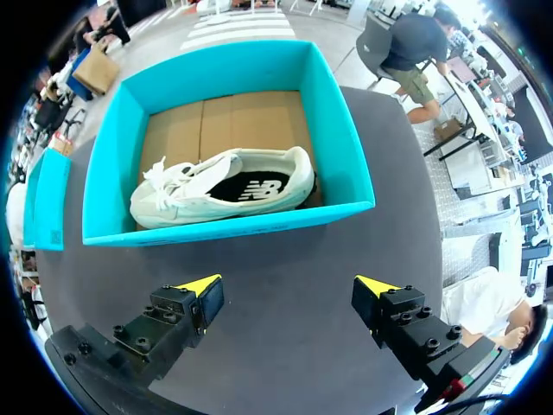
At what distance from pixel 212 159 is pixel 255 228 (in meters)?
0.09

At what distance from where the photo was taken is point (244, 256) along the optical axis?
0.28 m

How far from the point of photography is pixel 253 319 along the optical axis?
0.866ft

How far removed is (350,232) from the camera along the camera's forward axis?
0.31m

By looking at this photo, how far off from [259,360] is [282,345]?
5.7 centimetres

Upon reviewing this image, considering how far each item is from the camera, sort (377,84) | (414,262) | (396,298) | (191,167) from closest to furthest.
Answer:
(396,298) < (191,167) < (414,262) < (377,84)

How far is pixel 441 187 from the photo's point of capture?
1.30 m

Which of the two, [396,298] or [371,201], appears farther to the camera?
[371,201]

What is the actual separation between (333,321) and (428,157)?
1.80 metres

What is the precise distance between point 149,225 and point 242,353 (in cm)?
26.8

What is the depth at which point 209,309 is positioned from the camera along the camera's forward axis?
0.273 feet

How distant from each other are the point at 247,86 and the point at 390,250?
43.7 cm

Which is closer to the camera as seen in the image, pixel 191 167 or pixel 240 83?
pixel 191 167

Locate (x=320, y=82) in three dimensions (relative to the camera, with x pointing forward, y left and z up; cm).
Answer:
(22.5, -5.0, 20.1)

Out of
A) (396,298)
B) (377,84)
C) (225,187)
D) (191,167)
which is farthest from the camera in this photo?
(377,84)

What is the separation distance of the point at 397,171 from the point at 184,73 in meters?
0.48

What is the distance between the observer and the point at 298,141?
12.50 inches

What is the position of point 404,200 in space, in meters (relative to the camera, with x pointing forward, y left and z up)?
(0.336, -0.252, 0.027)

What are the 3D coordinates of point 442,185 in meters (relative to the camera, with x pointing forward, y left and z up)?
(1.304, -1.522, 0.270)

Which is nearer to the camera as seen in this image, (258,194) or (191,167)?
(191,167)

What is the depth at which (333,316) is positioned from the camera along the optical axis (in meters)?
0.28

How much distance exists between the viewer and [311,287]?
0.28m

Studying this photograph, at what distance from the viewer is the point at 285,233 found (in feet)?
0.96
